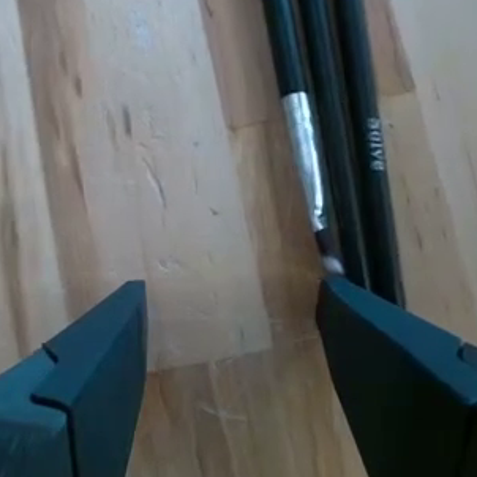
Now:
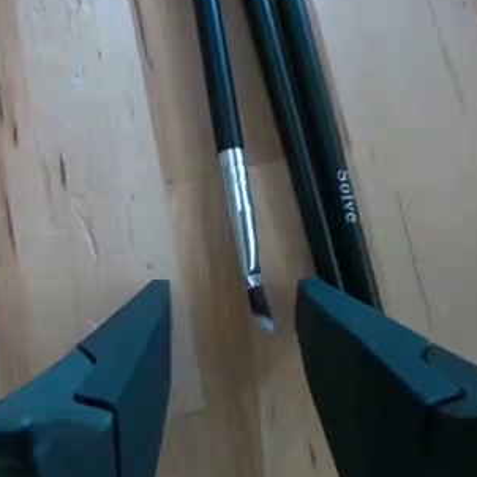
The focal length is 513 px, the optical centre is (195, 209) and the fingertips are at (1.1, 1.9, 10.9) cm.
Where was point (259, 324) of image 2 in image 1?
[327, 265]
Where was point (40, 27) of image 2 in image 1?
out of view
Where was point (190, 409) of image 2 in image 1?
[256, 349]
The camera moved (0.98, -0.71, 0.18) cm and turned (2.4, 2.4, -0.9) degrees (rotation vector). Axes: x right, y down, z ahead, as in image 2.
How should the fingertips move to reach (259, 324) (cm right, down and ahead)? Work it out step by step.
Match in image 1: (327, 265)
Lens distortion: small
Corrected for the turn = (327, 265) rotated by (-2.4, -2.4, 0.9) degrees = (304, 288)
Parallax in x = 304 - 259 = 45 px
Pixels from centre = 304 - 195 = 109 px
Depth = (focal length · move right - pixels from centre · move ahead) / parallax = (513 · 0.98 - 109 · 0.18) / 45 = (502.74 - 19.62) / 45 = 483.12 / 45 = 10.7 cm
Right of the camera = (x - centre x) · depth / focal length = (259 - 195) · 10.7 / 513 = 1.3 cm
Down from the camera = (y - centre y) · depth / focal length = (324 - 209) · 10.7 / 513 = 2.4 cm
Offset = (right, down, depth) - fingertips = (1.3, 2.4, 10.7) - (1.1, 1.9, 10.9) = (0.2, 0.5, -0.2) cm
Is that point where the fingertips would close? yes
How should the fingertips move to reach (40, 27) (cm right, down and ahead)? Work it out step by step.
Match in image 1: out of view, so can't triangulate
Estimated depth ≈ 12.4 cm
Right of the camera = (x - centre x) · depth / focal length = (40 - 195) · 12.4 / 513 = -3.7 cm
Down from the camera = (y - centre y) · depth / focal length = (27 - 209) · 12.4 / 513 = -4.4 cm
Offset = (right, down, depth) - fingertips = (-3.7, -4.4, 12.4) - (1.1, 1.9, 10.9) = (-4.8, -6.3, 1.5) cm
Is that point where the fingertips would close? no
